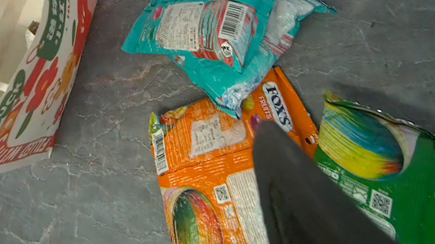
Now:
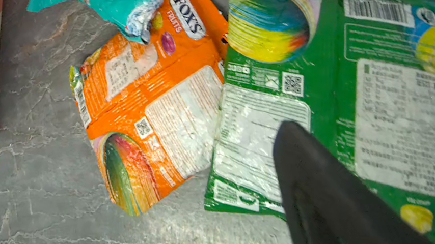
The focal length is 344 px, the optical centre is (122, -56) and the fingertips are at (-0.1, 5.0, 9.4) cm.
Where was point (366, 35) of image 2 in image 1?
out of view
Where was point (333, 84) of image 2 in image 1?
[421, 217]
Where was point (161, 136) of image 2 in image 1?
[238, 207]
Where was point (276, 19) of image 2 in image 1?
[371, 140]
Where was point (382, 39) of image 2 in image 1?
out of view
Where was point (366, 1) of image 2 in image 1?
out of view
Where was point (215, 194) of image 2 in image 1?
out of view
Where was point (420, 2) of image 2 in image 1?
out of view
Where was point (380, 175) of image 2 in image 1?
out of view
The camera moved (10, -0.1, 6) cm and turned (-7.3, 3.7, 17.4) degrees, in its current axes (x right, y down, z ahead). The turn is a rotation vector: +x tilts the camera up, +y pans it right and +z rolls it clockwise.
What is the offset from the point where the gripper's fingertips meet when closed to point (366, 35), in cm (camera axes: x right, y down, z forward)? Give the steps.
In image 1: out of view, so can't triangulate
Estimated depth ≈ 20.6 cm
Right of the camera ≈ 14.6 cm
Down from the camera ≈ 5.1 cm
Offset = (right, down, depth) − fingertips = (14.6, 5.1, 20.6) − (-0.1, 5.0, 9.4) = (14.7, 0.1, 11.2) cm
Would closing now pinch that exact spot? no
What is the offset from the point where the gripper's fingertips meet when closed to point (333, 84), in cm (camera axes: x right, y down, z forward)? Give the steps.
In image 1: (421, 217)
Lens distortion: small
Corrected for the turn = (421, 217) rotated by (7.3, -3.7, -17.4) degrees = (418, 57)
Parallax in x = 418 − 333 = 85 px
Pixels from centre = 418 − 122 = 296 px
Depth = (focal length × move right − pixels from centre × move ahead) / parallax = (344 × 10 − 296 × 6) / 85 = (3440 − 1776) / 85 = 1664 / 85 = 19.6 cm
Right of the camera ≈ 12.1 cm
Down from the camera ≈ 7.5 cm
Offset = (right, down, depth) − fingertips = (12.1, 7.5, 19.6) − (-0.1, 5.0, 9.4) = (12.2, 2.5, 10.2) cm
Would closing now pinch that exact spot? no
